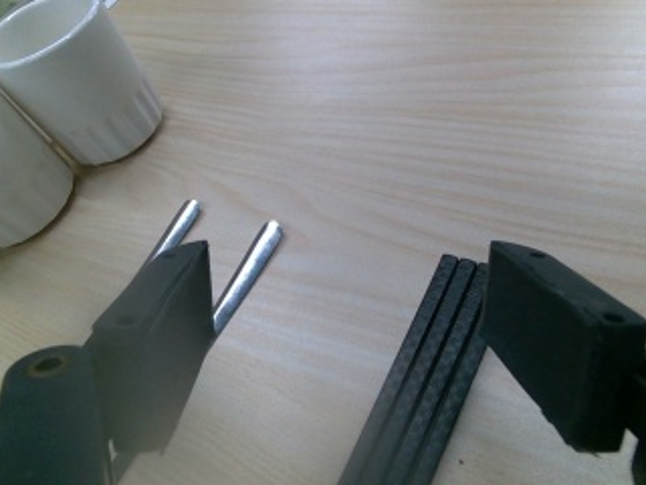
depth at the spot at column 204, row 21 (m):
0.309
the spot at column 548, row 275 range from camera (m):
0.083
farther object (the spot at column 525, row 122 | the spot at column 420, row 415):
spot at column 525, row 122
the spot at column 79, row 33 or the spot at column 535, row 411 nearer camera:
spot at column 535, row 411
